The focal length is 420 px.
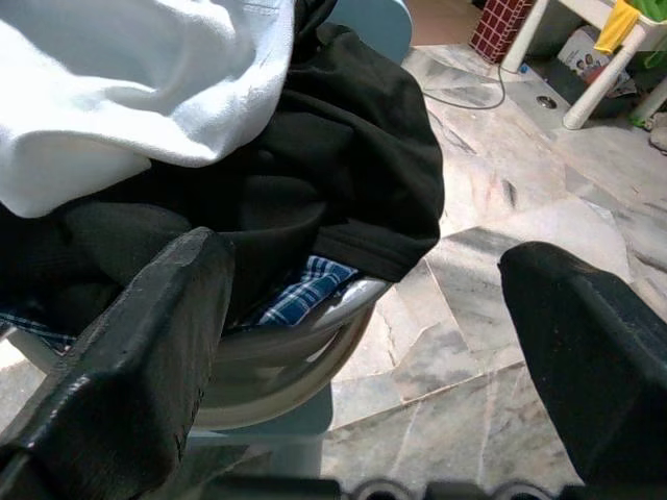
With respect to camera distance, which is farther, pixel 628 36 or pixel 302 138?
pixel 628 36

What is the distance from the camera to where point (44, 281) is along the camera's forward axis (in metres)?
0.166

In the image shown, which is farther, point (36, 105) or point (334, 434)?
point (334, 434)

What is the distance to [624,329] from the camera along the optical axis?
0.063 m

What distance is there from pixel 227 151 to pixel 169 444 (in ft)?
0.449

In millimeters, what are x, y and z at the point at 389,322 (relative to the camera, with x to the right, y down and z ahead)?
(122, 164, 912)

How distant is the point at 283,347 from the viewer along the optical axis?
22.6 cm

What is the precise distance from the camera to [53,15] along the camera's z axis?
0.165 m

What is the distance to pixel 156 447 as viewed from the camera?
0.065m

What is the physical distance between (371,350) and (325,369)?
53.4 centimetres

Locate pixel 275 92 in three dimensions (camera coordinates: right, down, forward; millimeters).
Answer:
(-26, -69, 189)

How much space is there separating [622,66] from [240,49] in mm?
1613

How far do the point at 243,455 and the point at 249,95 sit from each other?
0.697m

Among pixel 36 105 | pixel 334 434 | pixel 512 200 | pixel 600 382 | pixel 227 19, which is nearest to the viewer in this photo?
pixel 600 382

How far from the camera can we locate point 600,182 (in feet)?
4.461

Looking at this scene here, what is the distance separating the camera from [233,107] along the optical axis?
0.584 ft

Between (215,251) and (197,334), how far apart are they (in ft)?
0.061

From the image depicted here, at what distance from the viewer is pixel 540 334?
0.085 m

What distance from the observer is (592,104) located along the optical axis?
1463mm

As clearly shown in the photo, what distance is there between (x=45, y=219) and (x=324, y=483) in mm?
161

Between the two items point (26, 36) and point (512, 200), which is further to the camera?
point (512, 200)

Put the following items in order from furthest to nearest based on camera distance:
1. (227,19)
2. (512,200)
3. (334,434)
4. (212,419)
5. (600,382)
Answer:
(512,200) → (334,434) → (212,419) → (227,19) → (600,382)

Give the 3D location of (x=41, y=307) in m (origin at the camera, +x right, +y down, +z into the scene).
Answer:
(-0.119, 0.025, 0.171)
